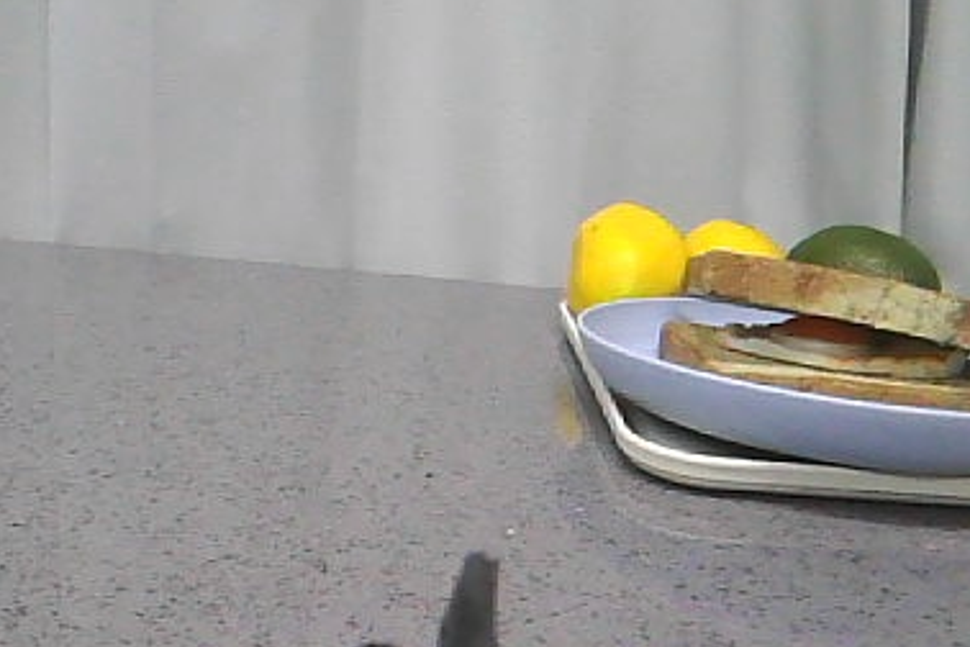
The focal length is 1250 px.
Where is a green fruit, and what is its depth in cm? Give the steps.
Position in the image: (858, 250)
Edge pixels: (807, 238), (933, 265)
Size in pixels = sqrt((933 - 807)**2 + (265 - 238)**2) = 129 px
Real size ~ 6.4 cm
Distance from the camera = focal length * real size / size in pixels = 1250 * 6.4 / 129 = 62.0 cm
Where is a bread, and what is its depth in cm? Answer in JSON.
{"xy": [748, 278], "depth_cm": 49.9}
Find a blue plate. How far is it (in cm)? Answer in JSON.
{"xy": [896, 430], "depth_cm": 43.9}
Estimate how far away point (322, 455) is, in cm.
47.1
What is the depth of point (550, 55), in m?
0.738
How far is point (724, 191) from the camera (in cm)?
76.8
